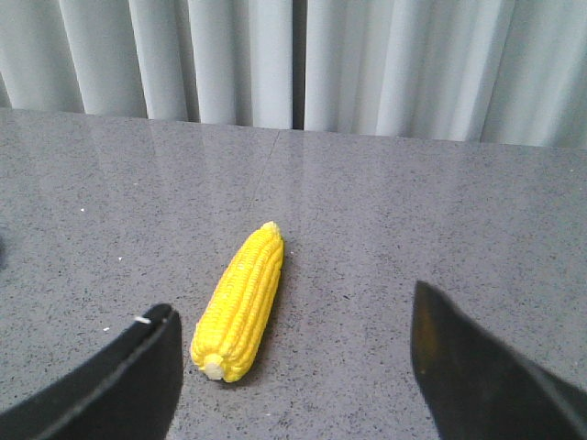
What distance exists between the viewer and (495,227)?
0.514 metres

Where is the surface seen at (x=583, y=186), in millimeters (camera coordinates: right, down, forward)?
(379, -30, 590)

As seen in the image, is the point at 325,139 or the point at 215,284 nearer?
the point at 215,284

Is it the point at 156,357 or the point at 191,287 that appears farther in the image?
the point at 191,287

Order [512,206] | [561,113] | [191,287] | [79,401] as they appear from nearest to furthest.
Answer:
[79,401]
[191,287]
[512,206]
[561,113]

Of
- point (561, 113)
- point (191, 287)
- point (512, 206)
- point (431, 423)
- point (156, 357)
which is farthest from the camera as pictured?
point (561, 113)

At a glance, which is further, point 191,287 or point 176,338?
point 191,287

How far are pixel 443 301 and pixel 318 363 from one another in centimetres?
27.4

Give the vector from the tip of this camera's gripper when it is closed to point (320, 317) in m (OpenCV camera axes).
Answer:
(0.024, 0.064, 0.285)

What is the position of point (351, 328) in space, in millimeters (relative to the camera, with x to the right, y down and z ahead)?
(53, 103, 392)

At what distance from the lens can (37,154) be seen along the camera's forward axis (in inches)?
25.29

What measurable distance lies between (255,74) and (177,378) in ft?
2.111

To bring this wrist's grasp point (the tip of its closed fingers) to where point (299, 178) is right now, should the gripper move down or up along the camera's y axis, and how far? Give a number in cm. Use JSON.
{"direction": "up", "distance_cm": 7.3}

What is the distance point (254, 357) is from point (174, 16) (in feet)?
1.776

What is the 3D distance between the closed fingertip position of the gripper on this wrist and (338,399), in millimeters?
248

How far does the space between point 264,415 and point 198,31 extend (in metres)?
0.546

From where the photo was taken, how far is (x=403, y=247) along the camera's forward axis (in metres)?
0.485

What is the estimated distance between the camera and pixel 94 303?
409mm

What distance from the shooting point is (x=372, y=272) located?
1.477 feet

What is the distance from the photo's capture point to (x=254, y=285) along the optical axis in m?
0.369

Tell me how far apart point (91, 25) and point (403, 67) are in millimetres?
469

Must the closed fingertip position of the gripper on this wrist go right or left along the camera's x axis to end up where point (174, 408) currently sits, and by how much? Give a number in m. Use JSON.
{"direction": "left", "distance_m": 0.031}

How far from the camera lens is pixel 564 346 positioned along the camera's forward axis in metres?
0.379

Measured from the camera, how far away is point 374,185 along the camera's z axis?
0.587 metres

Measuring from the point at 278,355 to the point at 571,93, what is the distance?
0.573m

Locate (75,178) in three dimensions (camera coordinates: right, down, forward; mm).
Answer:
(-279, -40, 591)

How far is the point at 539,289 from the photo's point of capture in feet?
1.424
